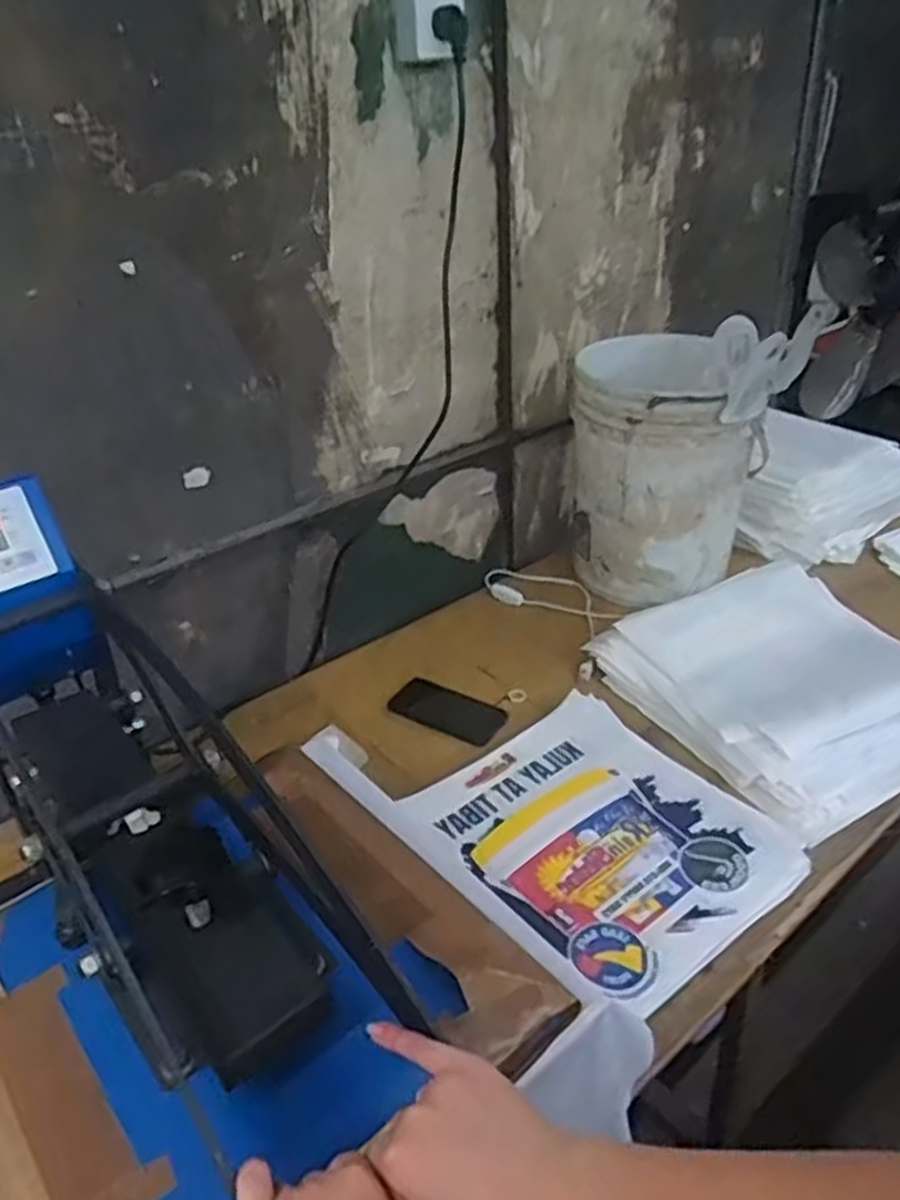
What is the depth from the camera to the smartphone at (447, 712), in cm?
119.7
